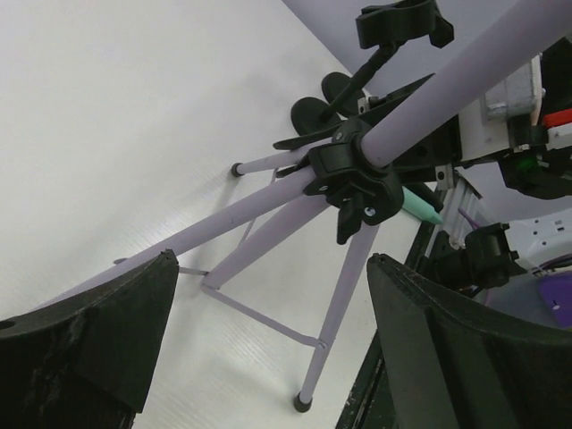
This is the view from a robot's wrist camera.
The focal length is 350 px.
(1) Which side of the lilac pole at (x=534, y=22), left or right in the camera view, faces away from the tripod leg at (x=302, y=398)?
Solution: Right.
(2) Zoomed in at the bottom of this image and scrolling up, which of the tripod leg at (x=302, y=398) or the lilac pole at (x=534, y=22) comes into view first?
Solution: The tripod leg.
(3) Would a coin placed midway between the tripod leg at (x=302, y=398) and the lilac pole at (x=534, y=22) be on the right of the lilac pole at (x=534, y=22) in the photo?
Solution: No.
